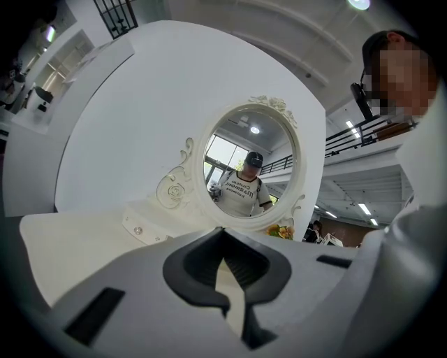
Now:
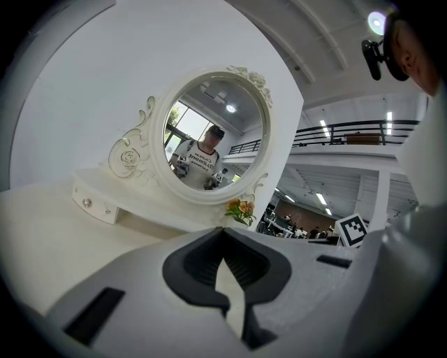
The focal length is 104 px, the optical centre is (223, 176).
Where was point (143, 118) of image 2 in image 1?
[185, 157]
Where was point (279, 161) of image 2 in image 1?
[314, 181]
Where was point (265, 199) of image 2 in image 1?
[305, 221]
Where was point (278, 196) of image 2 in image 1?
[318, 213]
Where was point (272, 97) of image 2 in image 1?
[295, 118]
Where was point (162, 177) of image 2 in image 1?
[205, 208]
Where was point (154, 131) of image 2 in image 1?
[195, 167]
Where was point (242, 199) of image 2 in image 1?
[281, 224]
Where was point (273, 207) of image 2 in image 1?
[313, 226]
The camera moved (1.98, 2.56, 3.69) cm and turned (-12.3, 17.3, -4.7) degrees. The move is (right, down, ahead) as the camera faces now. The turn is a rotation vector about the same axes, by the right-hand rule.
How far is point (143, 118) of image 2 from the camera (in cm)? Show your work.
Same point in image 1: (185, 157)
Lens distortion: too large to triangulate
Depth ≈ 27.9 cm
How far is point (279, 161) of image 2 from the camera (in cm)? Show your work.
Same point in image 1: (314, 181)
Lens distortion: too large to triangulate
Depth ≈ 59.9 cm
